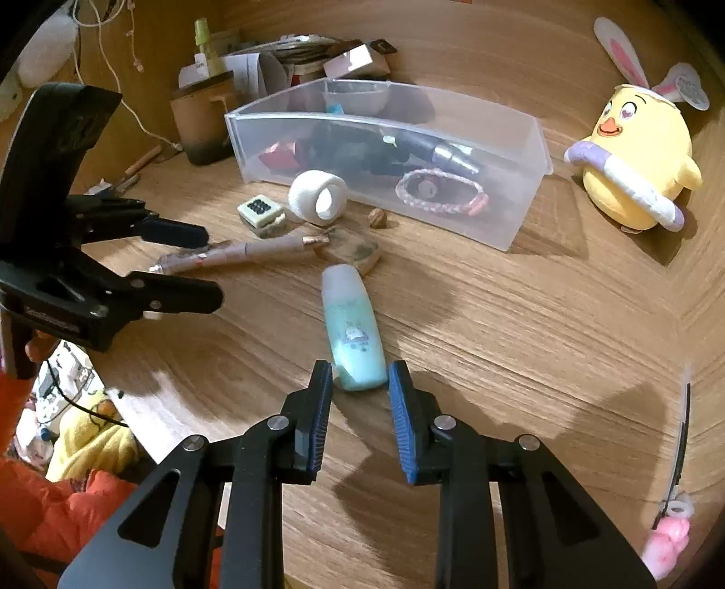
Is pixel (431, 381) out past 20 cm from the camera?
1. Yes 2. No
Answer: 2
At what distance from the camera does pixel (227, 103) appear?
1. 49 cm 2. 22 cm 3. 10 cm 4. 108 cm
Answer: 2
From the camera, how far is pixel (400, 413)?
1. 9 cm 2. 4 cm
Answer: 1
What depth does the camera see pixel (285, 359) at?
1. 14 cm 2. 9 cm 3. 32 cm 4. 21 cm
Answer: 1
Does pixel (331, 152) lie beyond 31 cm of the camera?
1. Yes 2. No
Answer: 2
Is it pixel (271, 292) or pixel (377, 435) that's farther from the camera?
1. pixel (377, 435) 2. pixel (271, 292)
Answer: 2
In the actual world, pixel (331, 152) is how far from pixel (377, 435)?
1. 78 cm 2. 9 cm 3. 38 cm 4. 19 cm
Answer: 4
